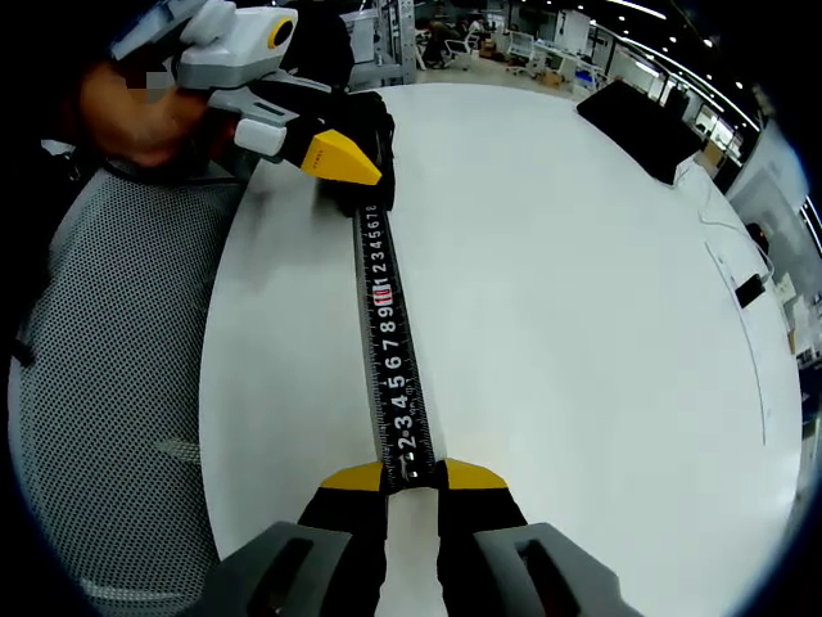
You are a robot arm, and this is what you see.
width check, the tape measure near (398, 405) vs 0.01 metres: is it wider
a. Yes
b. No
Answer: a.
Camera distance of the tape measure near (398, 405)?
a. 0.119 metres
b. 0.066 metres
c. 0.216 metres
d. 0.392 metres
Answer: a.
